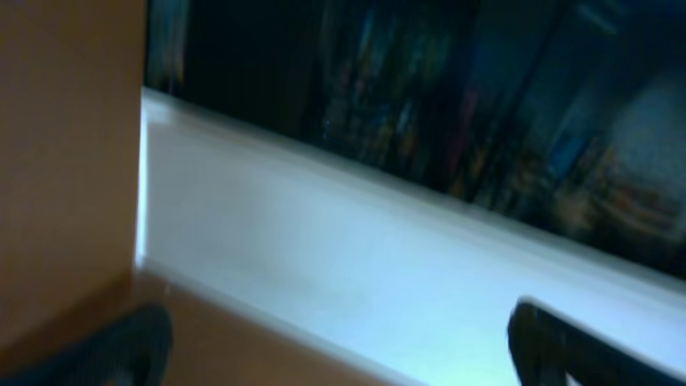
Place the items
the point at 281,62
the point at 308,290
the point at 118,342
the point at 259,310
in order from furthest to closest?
the point at 259,310 > the point at 308,290 > the point at 281,62 > the point at 118,342

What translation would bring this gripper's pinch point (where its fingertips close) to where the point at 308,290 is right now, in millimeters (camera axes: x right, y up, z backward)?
(-74, -164, -622)

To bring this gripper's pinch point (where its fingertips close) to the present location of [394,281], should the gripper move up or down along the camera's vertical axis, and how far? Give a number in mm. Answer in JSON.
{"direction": "down", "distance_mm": 132}

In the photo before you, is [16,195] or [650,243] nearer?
[16,195]

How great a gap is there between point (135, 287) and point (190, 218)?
0.720 ft

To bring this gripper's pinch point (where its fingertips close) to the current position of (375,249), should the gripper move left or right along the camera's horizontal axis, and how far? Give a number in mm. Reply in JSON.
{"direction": "right", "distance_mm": 60}

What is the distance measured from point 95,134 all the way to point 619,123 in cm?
88.3

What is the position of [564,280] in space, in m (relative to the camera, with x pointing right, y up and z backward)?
(0.369, -0.144, -0.578)

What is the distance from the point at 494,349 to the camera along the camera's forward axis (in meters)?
0.641

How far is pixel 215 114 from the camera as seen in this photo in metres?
0.736

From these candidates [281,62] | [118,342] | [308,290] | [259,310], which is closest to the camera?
[118,342]

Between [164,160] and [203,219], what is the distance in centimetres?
14.7

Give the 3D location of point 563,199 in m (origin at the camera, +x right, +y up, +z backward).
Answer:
(0.390, -0.010, -0.615)

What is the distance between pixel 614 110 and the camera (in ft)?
1.828

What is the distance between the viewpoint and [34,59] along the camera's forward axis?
47.4cm

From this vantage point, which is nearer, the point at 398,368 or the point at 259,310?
the point at 398,368

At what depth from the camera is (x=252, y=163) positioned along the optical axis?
26.48 inches

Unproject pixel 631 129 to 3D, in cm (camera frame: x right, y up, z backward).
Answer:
(46.7, 10.5, -55.8)

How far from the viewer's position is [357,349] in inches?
28.46

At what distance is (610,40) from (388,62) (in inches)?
13.57

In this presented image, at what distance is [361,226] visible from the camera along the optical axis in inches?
25.55

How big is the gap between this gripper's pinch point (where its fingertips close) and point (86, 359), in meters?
0.057

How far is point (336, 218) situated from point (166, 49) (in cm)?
47.6

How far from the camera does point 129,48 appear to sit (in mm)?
608

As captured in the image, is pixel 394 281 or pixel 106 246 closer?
pixel 394 281

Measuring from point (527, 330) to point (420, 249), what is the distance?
1.826ft

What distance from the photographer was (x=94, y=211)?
0.655 metres
